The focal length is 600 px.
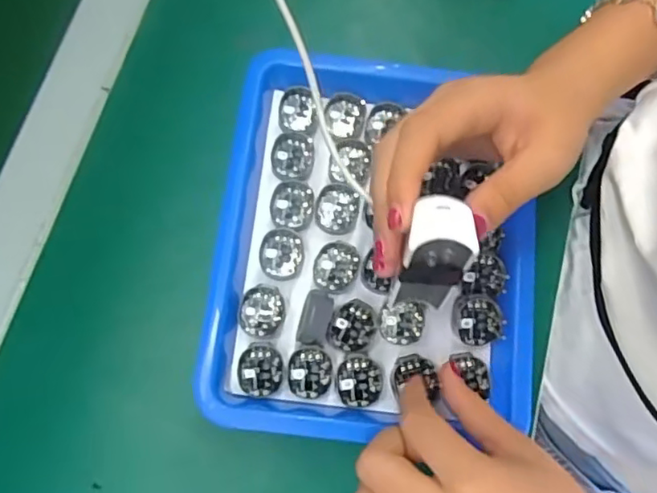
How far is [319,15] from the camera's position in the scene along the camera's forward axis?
0.399 m

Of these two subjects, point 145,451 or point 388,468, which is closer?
point 388,468

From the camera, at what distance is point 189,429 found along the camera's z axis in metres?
0.326

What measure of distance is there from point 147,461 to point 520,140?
0.250 m

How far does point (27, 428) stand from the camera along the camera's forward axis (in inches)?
12.51

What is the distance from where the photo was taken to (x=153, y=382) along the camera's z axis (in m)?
0.333

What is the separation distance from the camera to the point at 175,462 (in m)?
0.319

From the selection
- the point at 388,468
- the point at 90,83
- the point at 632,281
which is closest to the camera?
the point at 388,468

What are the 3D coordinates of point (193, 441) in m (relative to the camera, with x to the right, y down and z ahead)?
(-0.073, 0.106, 0.323)

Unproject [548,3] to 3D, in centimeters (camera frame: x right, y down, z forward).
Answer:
(14.6, -16.1, 39.5)

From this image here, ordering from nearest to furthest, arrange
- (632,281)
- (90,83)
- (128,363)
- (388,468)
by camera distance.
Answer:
(388,468) → (632,281) → (128,363) → (90,83)

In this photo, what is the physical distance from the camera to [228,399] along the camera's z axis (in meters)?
0.321

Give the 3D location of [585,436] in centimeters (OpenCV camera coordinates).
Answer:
(15.6, 11.5, 36.2)

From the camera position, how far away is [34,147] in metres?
0.357

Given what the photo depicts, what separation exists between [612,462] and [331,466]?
17.3 cm

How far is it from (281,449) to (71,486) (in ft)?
0.362

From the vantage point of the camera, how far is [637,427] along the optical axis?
1.104 feet

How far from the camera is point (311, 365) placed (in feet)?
1.065

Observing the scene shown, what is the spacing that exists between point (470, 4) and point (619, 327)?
0.233 meters

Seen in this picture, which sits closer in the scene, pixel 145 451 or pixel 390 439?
pixel 390 439

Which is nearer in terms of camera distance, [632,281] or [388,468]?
[388,468]

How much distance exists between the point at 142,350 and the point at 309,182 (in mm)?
136

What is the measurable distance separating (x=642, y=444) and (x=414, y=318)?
0.151 metres
